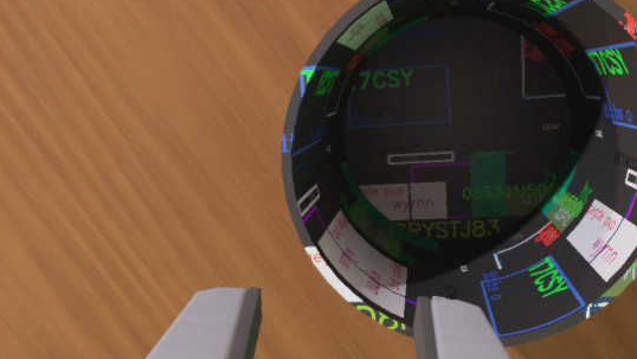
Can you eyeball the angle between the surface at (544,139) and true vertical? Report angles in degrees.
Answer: 90
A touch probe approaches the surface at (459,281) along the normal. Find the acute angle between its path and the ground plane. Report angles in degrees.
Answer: 1
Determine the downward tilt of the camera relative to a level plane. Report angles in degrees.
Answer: 76
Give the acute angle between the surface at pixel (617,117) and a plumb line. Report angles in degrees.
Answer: 1
